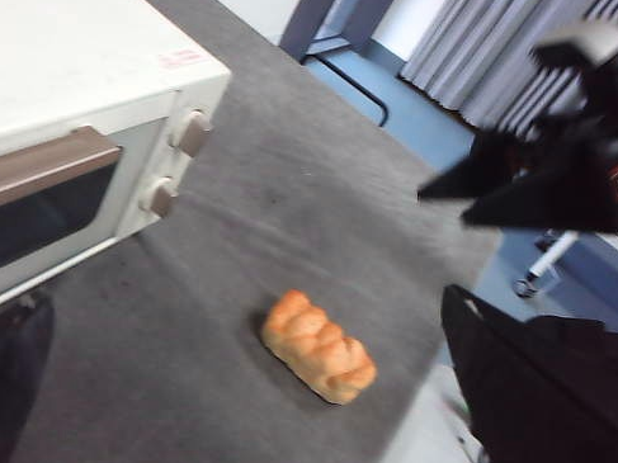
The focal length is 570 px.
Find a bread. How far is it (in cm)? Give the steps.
Pixel: (319, 346)
Endpoints: (270, 309), (363, 390)
Size in pixels = sqrt((363 - 270)^2 + (390 - 309)^2) = 123 px
Physical size: about 10.5 cm
Depth = focal length * physical size / size in pixels = 570 * 10.5 / 123 = 48.7 cm
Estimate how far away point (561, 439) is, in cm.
8.3
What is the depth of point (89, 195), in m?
0.419
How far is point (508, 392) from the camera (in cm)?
9.6
